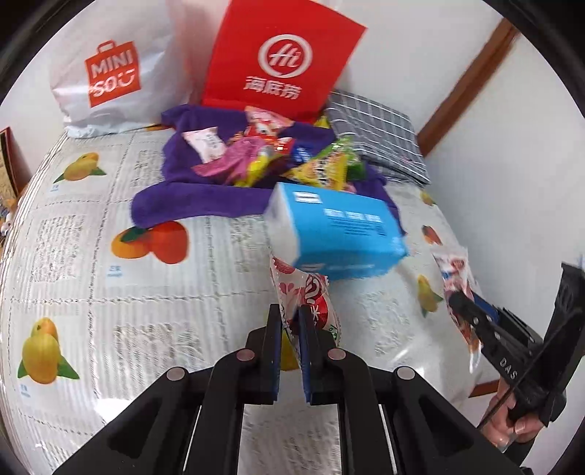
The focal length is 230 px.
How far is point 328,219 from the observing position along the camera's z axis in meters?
0.214

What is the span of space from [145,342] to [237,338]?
0.082 meters

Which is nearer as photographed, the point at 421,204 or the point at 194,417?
the point at 194,417

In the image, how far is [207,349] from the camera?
0.168 meters

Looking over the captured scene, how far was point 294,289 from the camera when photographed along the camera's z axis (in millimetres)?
136

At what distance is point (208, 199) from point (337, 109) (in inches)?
14.50

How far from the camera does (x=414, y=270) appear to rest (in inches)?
12.84

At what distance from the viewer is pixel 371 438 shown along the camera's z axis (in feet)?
0.122

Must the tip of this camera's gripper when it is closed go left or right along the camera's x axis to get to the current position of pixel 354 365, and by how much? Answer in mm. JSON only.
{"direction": "right", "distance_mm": 22}

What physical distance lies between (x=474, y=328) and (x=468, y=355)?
239mm

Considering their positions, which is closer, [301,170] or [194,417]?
[194,417]

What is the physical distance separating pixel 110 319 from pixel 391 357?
0.294 metres

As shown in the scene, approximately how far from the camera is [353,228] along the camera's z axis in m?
0.221

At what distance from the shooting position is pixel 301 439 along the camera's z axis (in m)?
0.149

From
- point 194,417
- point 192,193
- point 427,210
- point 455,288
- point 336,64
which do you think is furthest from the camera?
point 427,210

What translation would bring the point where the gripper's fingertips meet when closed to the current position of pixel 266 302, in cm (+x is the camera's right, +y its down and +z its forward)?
(-2.1, 1.2, 8.3)

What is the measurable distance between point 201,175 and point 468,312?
29.0cm

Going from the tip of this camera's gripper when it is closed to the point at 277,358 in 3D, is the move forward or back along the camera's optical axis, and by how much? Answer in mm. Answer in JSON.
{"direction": "back", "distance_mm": 57}

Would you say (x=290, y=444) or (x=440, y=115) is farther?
(x=440, y=115)

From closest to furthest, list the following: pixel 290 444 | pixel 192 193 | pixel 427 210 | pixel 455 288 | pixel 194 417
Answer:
pixel 194 417 < pixel 290 444 < pixel 455 288 < pixel 192 193 < pixel 427 210

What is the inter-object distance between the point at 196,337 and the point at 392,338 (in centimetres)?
21.8

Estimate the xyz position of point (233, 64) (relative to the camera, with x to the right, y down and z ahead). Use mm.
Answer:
(-87, -300, 254)

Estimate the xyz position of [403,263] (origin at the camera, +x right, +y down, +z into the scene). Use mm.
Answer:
(182, 15, 325)

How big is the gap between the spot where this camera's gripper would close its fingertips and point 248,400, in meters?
0.071

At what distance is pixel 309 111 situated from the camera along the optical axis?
1.224ft

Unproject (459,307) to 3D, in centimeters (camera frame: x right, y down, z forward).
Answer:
(15.7, 4.9, 15.8)

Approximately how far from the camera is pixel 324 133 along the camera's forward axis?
1.315 ft
